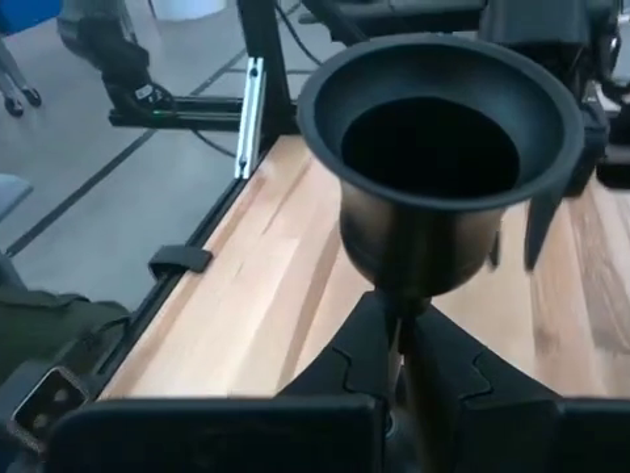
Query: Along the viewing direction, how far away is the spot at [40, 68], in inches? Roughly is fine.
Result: roughly 134in
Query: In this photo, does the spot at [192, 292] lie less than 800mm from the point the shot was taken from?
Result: yes
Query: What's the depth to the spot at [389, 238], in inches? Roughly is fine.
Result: roughly 3in
